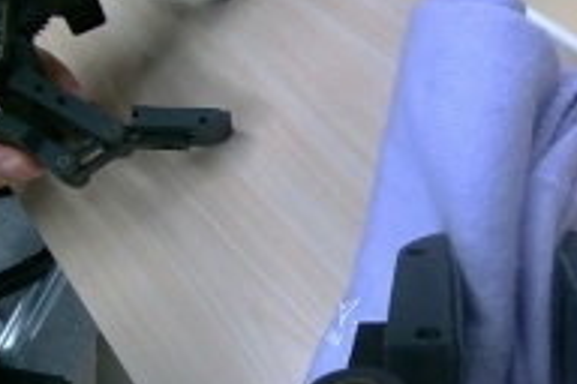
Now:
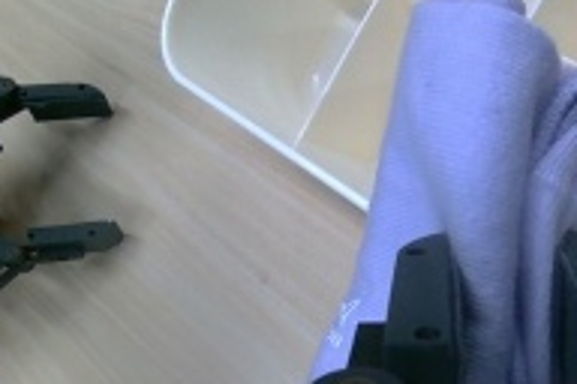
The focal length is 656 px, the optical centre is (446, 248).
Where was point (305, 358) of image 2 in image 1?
hidden
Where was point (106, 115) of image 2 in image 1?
out of view
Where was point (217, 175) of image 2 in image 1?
[354, 72]
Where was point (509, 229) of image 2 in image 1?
moved
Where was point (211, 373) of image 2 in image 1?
[322, 298]
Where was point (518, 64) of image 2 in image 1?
moved
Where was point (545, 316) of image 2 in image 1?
moved
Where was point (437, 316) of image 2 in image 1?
on the gripper
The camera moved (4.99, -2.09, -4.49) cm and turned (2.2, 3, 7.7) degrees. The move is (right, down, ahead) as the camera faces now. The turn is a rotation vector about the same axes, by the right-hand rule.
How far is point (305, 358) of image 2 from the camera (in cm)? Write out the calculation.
Same point in image 1: hidden, so can't triangulate
Depth: about 28.1 cm
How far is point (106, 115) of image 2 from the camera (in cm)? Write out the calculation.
Same point in image 1: out of view, so can't triangulate
Depth: about 35.6 cm
